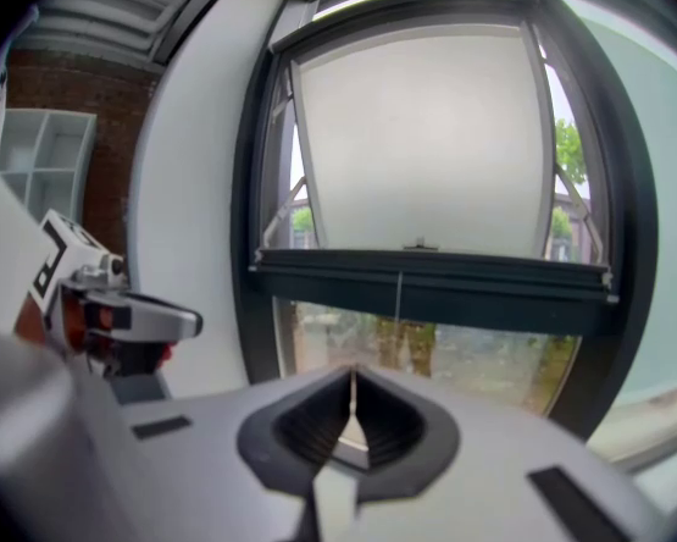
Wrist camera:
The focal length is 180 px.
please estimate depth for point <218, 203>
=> 45 cm
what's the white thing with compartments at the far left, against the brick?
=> it's a white cubby-style shelf.
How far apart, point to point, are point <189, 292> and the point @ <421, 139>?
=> 77 cm
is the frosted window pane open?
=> yes, it's tilted open.
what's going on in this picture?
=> a wrist or gripper camera looks up at a dark-framed window with a tilted-open frosted pane, with gripper parts in the foreground and a brick wall and white shelves off to the left.
